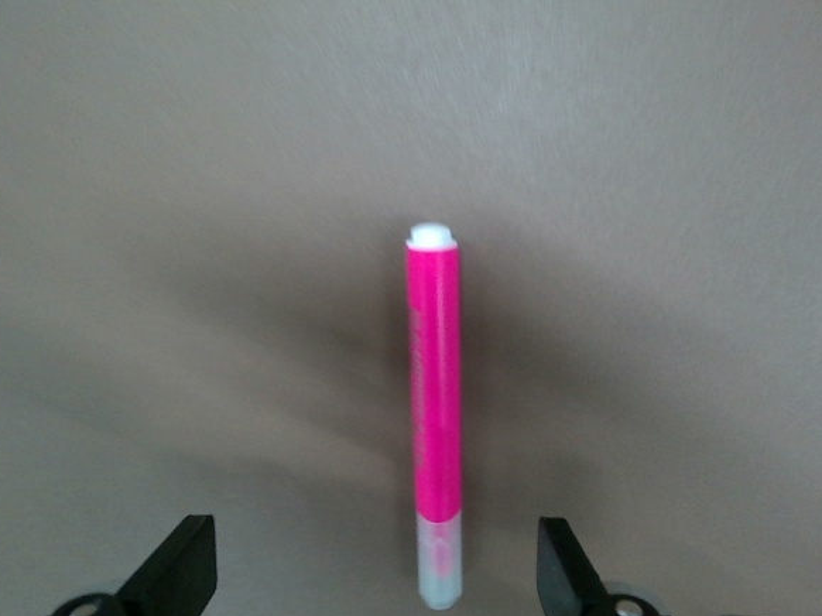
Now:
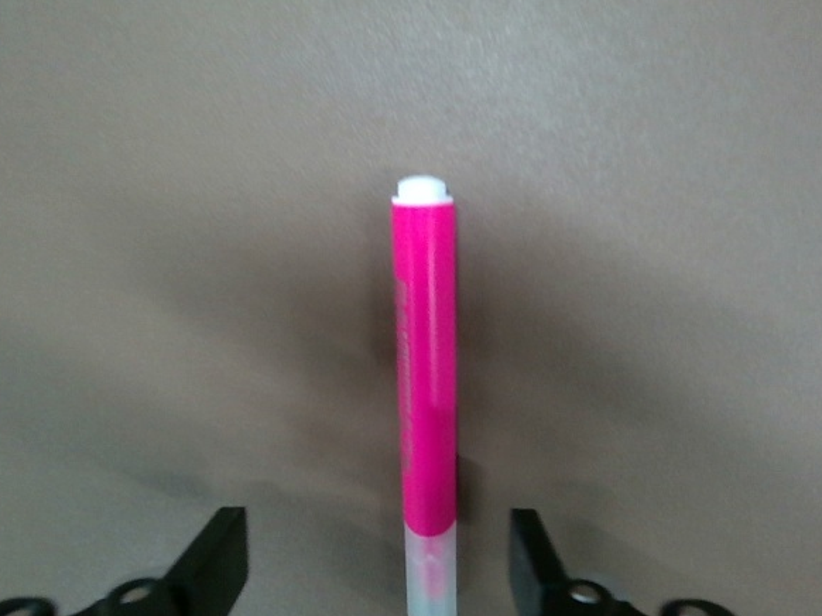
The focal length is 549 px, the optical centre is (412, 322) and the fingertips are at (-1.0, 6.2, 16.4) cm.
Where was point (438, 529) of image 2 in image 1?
[447, 516]
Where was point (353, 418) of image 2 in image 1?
[363, 407]
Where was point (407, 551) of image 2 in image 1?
[419, 535]
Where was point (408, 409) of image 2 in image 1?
[421, 415]
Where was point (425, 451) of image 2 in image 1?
[437, 452]
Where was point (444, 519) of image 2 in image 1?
[453, 507]
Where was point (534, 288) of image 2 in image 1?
[524, 311]
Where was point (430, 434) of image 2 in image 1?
[440, 438]
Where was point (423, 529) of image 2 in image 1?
[433, 516]
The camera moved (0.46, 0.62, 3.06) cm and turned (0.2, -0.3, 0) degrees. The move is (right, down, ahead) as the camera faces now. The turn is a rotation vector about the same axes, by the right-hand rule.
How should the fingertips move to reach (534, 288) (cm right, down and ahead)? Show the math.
Match in image 1: (524, 311)
Lens distortion: small
Without the rotation = (524, 311) rotated by (-0.2, 0.3, 0) degrees = (527, 313)
Disparity in y = 313 - 288 = 25 px
Pixels from centre = 313 - 322 = -9 px
Depth = (focal length * move down - pixels from centre * move ahead) / disparity = (549 * 0.62 - (-9) * 3.06) / 25 = (340.38 - (-27.54)) / 25 = 367.92 / 25 = 14.7 cm
Right of the camera = (x - centre x) * depth / focal length = (534 - 412) * 14.7 / 549 = 3.3 cm
Down from the camera = (y - centre y) * depth / focal length = (288 - 322) * 14.7 / 549 = -0.9 cm
From the fingertips = (right, down, depth) - fingertips = (3.3, -0.9, 14.7) - (-1.0, 6.2, 16.4) = (4.3, -7.1, -1.7) cm
Between the fingers? no
